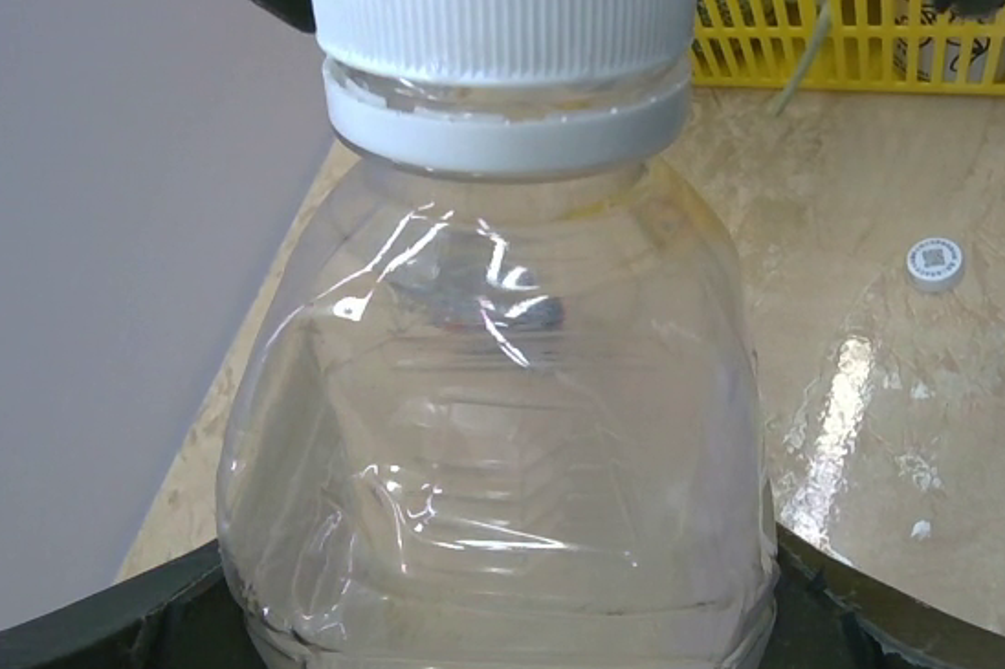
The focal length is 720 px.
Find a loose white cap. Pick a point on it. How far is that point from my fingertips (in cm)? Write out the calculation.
Where the fingertips would meet: at (520, 512), depth ≈ 14.8 cm
Loose white cap: at (936, 263), depth ≈ 40.9 cm
Forward = object depth - fingertip depth = 40.9 - 14.8 = 26.1 cm
Right of the fingertips ≈ 22.5 cm
Down from the fingertips ≈ -10.0 cm
Total distance = √(forward² + right² + down²) = √(26.1² + 22.5² + (-10.0)²) = 35.9 cm
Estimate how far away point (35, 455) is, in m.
0.55
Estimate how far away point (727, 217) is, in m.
0.49
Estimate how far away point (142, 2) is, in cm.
56.4
